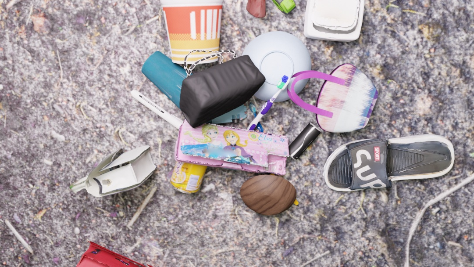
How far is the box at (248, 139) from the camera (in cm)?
80.6
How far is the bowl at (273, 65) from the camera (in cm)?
81.3
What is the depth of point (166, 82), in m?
0.802
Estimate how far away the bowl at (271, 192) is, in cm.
84.1
